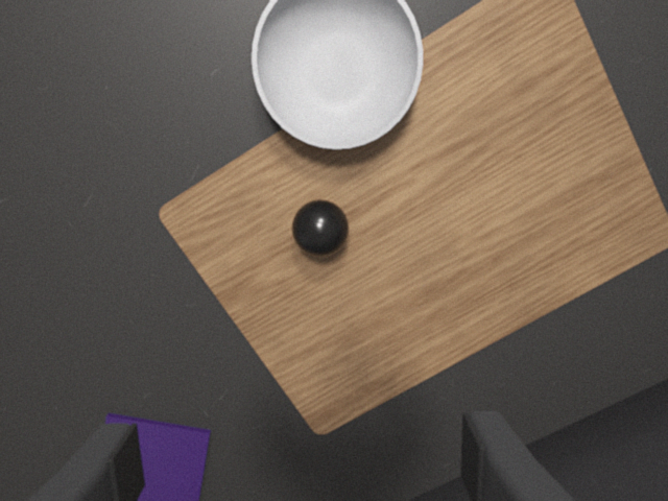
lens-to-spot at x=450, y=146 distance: 370 mm
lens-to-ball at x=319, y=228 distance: 342 mm
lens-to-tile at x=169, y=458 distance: 433 mm
